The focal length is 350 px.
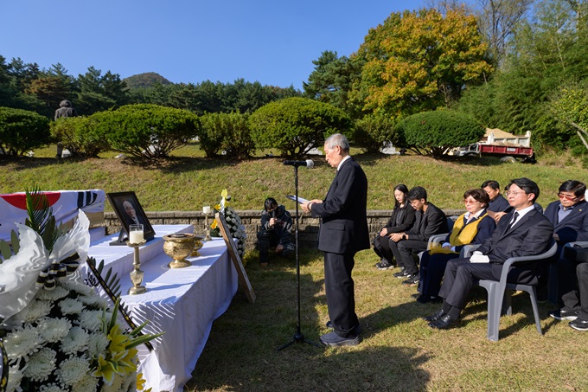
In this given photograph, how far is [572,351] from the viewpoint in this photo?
124 inches

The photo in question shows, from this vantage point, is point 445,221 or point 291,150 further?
point 291,150

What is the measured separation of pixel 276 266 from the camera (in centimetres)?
609

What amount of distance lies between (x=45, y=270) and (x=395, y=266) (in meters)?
5.54

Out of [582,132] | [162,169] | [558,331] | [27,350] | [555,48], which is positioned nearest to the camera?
[27,350]

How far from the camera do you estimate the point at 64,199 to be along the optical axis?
359 cm

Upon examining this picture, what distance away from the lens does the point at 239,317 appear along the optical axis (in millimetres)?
4039

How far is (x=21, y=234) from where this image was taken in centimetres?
116

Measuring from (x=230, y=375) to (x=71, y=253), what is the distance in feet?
6.62

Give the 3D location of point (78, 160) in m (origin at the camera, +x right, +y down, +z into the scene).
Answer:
(-6.13, -1.01, 9.80)

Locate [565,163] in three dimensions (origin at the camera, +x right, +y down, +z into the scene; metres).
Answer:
(12.77, -1.50, 16.20)

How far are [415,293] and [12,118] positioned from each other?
11107mm

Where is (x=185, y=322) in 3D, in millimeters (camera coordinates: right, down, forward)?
(-844, 982, 2684)

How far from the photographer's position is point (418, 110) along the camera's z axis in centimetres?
2019

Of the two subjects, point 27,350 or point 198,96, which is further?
point 198,96

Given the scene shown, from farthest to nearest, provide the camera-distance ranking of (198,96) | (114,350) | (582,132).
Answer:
(198,96) → (582,132) → (114,350)

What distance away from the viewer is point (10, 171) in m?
9.21

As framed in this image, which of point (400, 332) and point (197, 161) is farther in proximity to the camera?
point (197, 161)

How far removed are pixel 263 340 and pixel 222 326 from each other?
58cm

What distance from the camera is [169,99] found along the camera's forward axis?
44031mm

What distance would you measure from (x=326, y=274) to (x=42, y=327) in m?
2.50

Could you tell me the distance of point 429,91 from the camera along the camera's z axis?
1936 centimetres

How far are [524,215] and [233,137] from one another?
7565 millimetres
